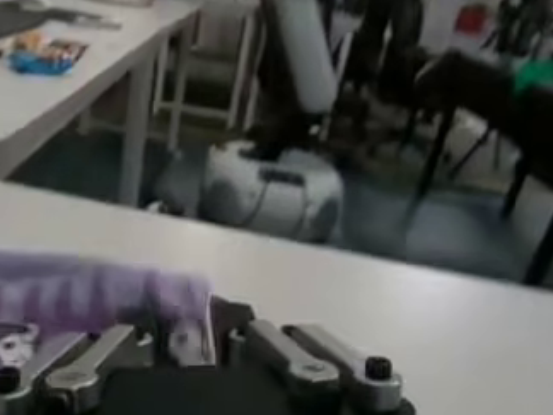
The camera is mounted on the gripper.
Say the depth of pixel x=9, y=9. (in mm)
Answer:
1288 millimetres or so.
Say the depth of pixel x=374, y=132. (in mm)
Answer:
3872 millimetres or so.
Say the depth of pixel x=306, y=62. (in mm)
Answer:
2074 millimetres or so.
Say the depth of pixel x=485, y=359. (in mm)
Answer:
368 millimetres or so.
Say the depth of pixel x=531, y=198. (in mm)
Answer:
3507 millimetres or so.
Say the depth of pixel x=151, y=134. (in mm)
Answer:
3275 millimetres or so.
